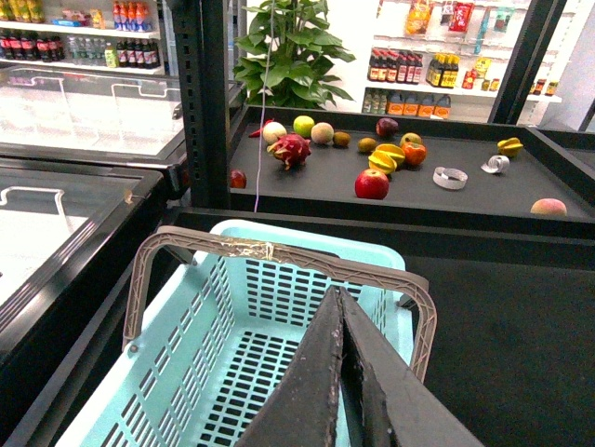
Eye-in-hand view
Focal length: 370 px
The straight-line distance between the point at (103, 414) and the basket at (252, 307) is 0.33 m.
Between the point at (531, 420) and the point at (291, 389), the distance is 0.67 m.
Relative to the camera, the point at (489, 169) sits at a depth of 1.33 m.
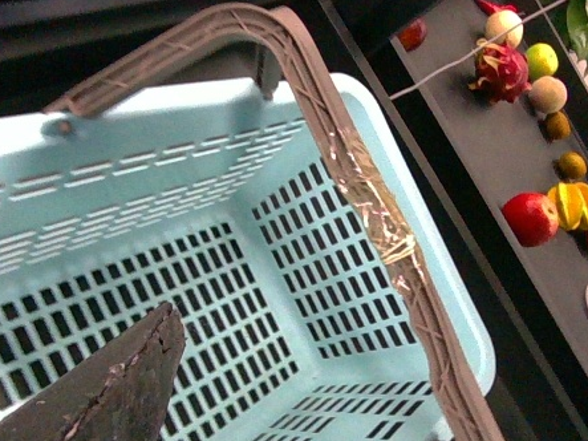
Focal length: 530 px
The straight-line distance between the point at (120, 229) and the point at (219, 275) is 0.11 m.
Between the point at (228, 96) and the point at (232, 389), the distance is 0.29 m.
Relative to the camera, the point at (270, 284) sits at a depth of 0.56 m.
